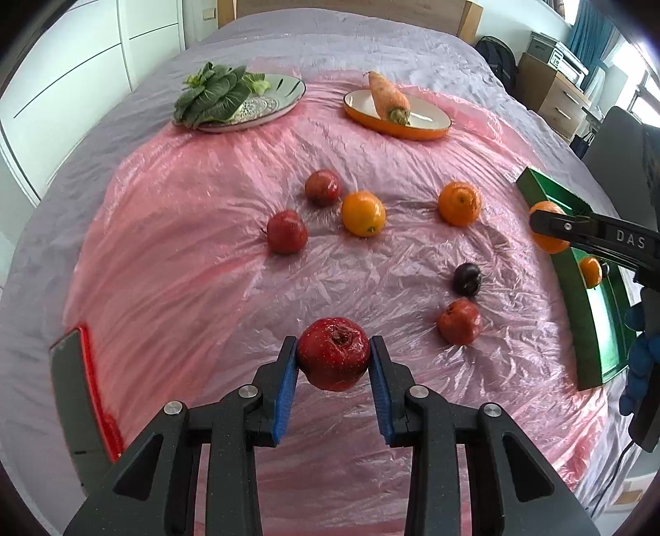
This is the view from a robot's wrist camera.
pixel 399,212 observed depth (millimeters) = 225
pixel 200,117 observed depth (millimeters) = 248
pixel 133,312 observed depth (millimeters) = 147
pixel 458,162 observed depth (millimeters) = 273
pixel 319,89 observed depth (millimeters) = 347
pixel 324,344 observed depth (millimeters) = 99
